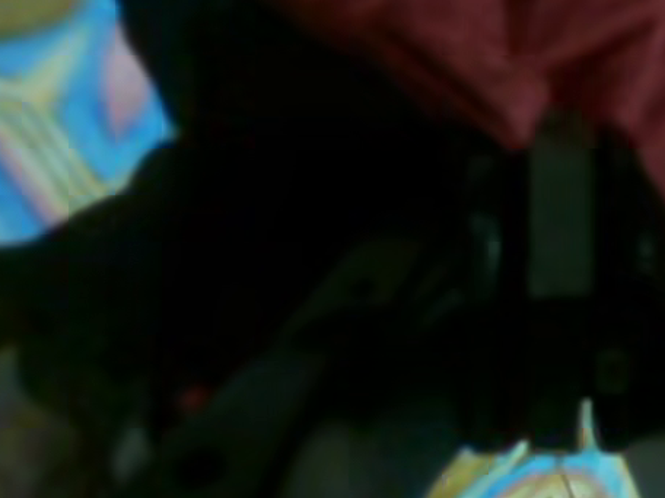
Q: Could you estimate how far the point at x=70, y=236 is from the camera?
a. 80 millimeters
b. 48 millimeters
c. 224 millimeters
d. 134 millimeters
A: d.
Q: quick q: the point at x=12, y=374 under 90 millimeters from the cam?
a. Yes
b. No
A: b.
Q: distance camera the point at x=105, y=472
a. 69 millimeters
b. 307 millimeters
c. 32 millimeters
d. 145 millimeters
A: d.
